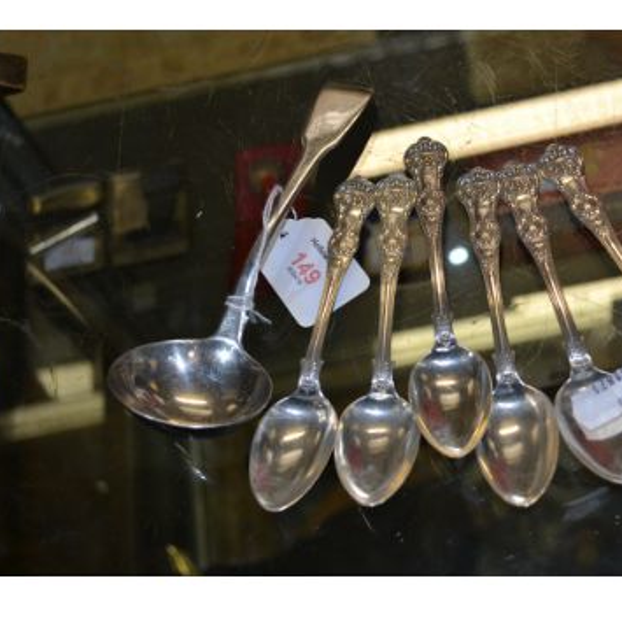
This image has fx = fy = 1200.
Query: If you measured straight from the paper price tag @ (307, 268) to the silver spoon @ (223, 356) with a ruler, what would you get? Roughly is fine.
Result: The estimated distance from the silver spoon @ (223, 356) to the paper price tag @ (307, 268) is 2 inches.
Query: From the image, estimate how long the silver teaspoon @ (514, 400) really is. Roughly is fine.
Result: The physical length of the silver teaspoon @ (514, 400) comes to roughly 5 inches.
Query: What distance is the silver spoon @ (223, 356) from the camera at? Roughly is fine.
Result: The z-distance from the camera to the silver spoon @ (223, 356) is 19 inches.
Query: Is the paper price tag @ (307, 268) small enough across to fit a 2.7 inches opening?
Result: yes
